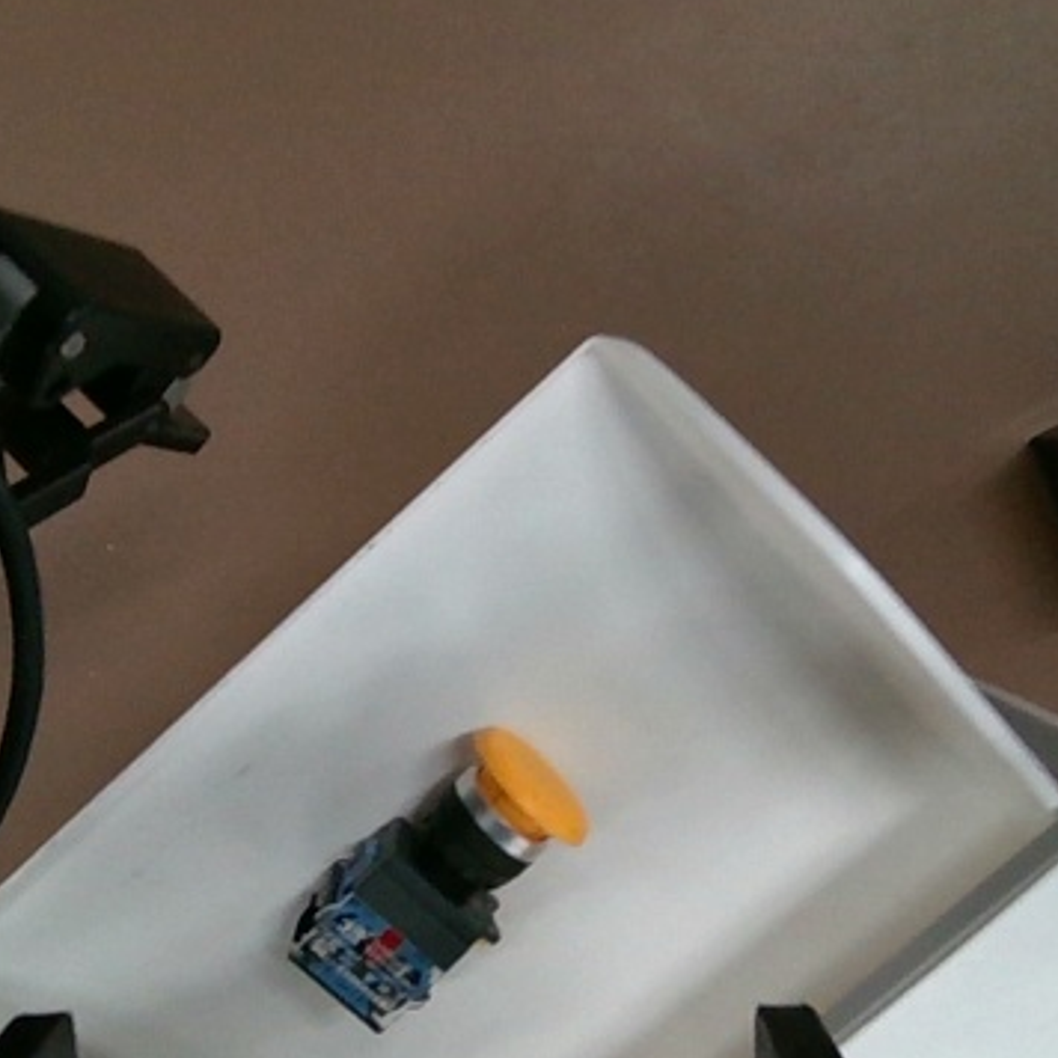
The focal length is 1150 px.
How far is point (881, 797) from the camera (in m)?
0.307
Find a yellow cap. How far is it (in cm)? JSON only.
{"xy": [524, 786], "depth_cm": 28.2}
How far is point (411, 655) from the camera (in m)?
0.303
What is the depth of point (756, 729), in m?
0.309
